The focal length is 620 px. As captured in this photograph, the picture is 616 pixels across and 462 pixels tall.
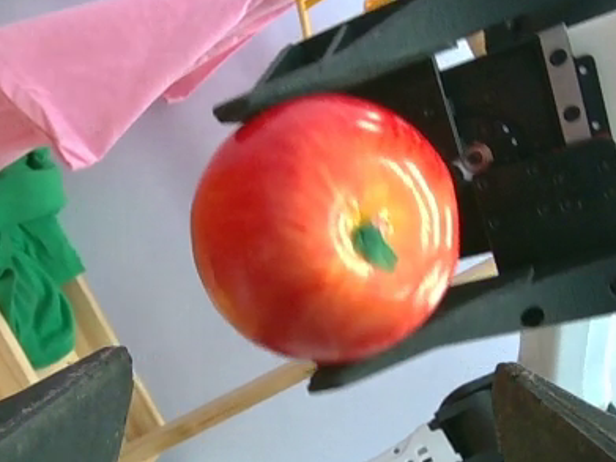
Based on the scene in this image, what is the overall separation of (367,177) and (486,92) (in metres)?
0.10

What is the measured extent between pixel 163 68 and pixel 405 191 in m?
0.33

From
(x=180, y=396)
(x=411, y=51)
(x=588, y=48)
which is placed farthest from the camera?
(x=180, y=396)

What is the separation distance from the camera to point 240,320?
0.524 feet

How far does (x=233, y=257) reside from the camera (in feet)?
0.50

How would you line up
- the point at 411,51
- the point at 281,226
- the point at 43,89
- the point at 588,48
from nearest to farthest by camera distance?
the point at 281,226 < the point at 411,51 < the point at 588,48 < the point at 43,89

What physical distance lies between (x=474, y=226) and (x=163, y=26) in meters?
0.30

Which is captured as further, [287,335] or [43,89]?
[43,89]

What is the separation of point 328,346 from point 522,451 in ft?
0.18

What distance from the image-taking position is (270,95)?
0.568ft

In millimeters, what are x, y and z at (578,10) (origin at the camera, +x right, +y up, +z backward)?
(114, 92, -266)

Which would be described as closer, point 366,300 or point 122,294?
point 366,300

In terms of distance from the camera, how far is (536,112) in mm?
230

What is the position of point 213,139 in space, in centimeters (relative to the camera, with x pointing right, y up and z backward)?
(-12.7, 12.1, -84.5)

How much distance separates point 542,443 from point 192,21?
1.306 feet

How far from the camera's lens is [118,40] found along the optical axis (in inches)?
17.53

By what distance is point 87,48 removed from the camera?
0.45 meters

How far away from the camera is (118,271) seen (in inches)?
32.93

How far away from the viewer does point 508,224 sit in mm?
228

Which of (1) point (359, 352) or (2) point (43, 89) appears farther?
(2) point (43, 89)

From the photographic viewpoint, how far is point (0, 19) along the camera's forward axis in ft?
2.80

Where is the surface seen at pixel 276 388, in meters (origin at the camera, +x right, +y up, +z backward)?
(-0.031, -0.157, -0.600)

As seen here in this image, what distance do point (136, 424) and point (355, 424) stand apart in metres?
0.30
